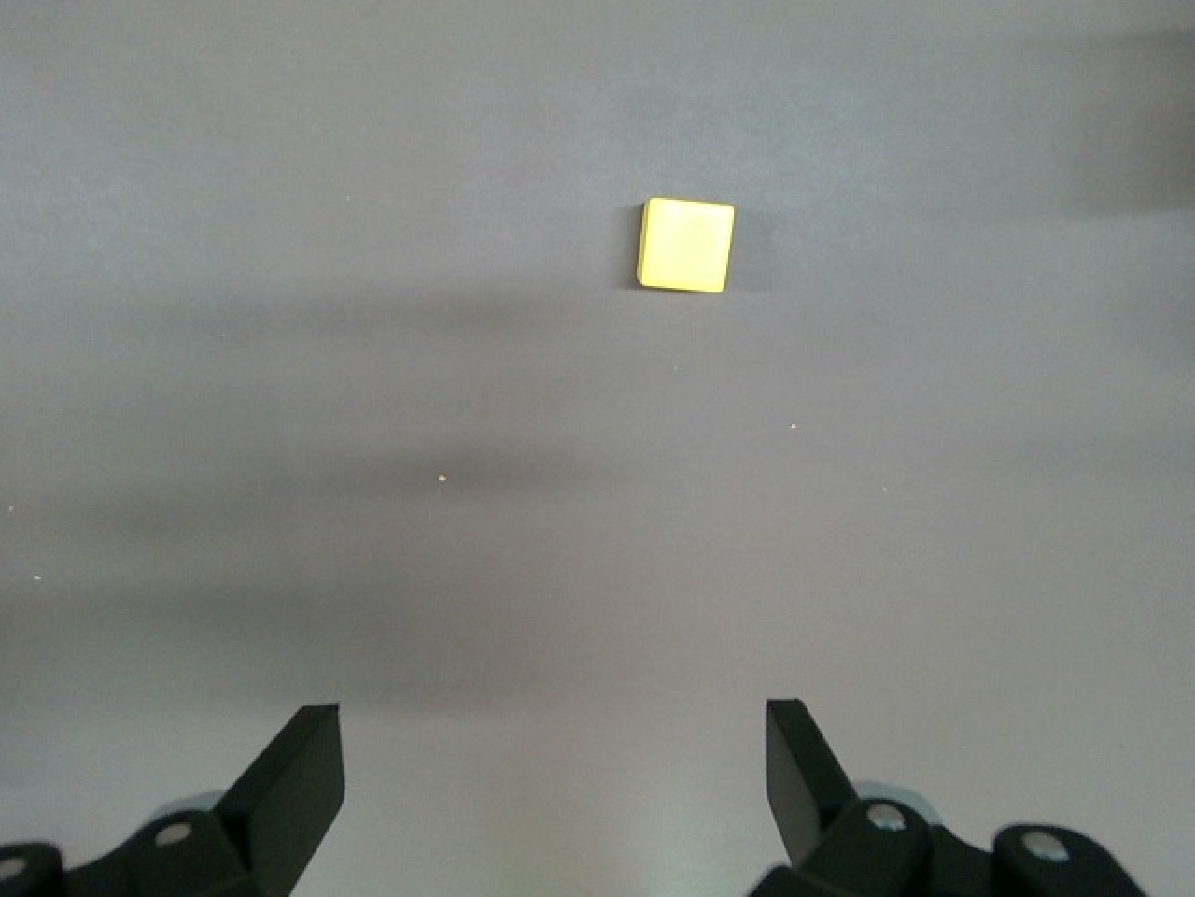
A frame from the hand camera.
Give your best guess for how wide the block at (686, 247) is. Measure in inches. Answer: 2.1
